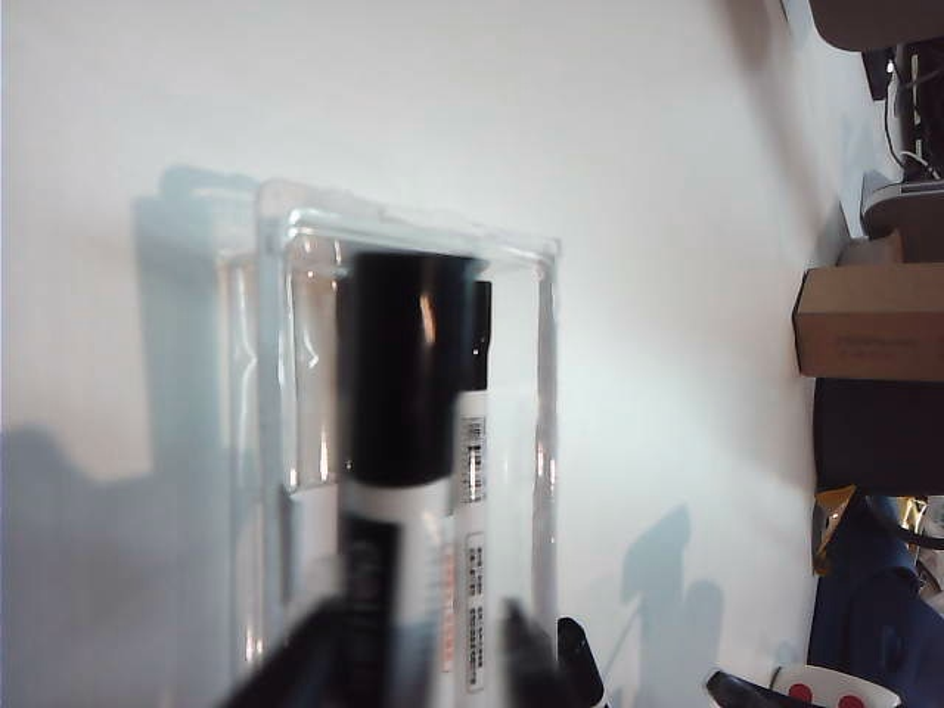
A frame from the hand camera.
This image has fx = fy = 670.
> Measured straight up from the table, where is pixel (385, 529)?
Relative to the table, the height of pixel (385, 529) is 19mm.
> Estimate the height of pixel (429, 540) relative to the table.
Relative to the table, the height of pixel (429, 540) is 21mm.
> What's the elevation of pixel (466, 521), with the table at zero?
Measured up from the table, pixel (466, 521) is at 17mm.
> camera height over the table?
The camera is 131mm above the table.
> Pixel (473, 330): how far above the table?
Pixel (473, 330) is 17mm above the table.
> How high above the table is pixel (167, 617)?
Pixel (167, 617) is 0mm above the table.
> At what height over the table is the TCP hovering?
To bring its tips level with the table, the hand must descend 67mm.
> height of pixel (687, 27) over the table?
Measured up from the table, pixel (687, 27) is at 0mm.
